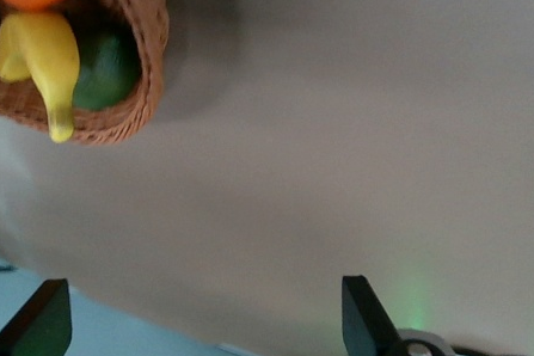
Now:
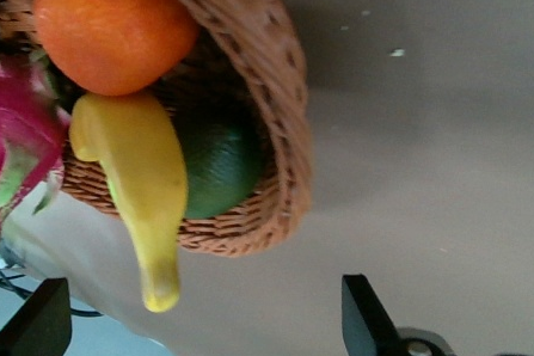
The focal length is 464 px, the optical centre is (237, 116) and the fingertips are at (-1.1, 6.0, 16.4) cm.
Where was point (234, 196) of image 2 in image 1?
[115, 91]
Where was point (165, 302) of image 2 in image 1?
[65, 134]
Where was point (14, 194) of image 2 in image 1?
out of view
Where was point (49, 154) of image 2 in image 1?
out of view
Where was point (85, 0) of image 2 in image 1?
out of view
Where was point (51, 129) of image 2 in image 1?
out of view
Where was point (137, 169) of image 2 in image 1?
[46, 48]
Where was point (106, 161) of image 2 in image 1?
[25, 47]
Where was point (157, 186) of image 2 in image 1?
[59, 61]
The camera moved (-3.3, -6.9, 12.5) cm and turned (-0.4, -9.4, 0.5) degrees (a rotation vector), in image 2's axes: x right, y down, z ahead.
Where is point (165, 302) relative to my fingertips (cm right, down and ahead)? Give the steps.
Same point in image 1: (65, 134)
Lens distortion: small
Without the rotation = (65, 134) rotated by (0.4, 9.4, -0.5) degrees = (147, 131)
Parallax in y = 131 - 302 = -171 px
Pixels from centre = 131 - 116 = 15 px
Depth = (focal length · move down - pixels from centre · move ahead) / parallax = (464 · (-6.9) - 15 · 12.5) / (-171) = (-3201.6 - 187.5) / (-171) = -3389.1 / (-171) = 19.8 cm
Right of the camera = (x - centre x) · depth / focal length = (165 - 237) · 19.8 / 464 = -3.1 cm
Down from the camera = (y - centre y) · depth / focal length = (302 - 116) · 19.8 / 464 = 7.9 cm
Offset = (right, down, depth) - fingertips = (-3.1, 7.9, 19.8) - (-1.1, 6.0, 16.4) = (-2.0, 1.9, 3.4) cm
Between the fingers? no
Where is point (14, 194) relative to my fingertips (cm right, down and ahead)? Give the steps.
Same point in image 1: out of view, so can't triangulate
Depth by eye ≈ 29.6 cm
Right of the camera = (x - centre x) · depth / focal length = (14 - 237) · 29.6 / 464 = -14.2 cm
Down from the camera = (y - centre y) · depth / focal length = (194 - 116) · 29.6 / 464 = 5.0 cm
Offset = (right, down, depth) - fingertips = (-14.2, 5.0, 29.6) - (-1.1, 6.0, 16.4) = (-13.1, -1.0, 13.2) cm
Between the fingers? no
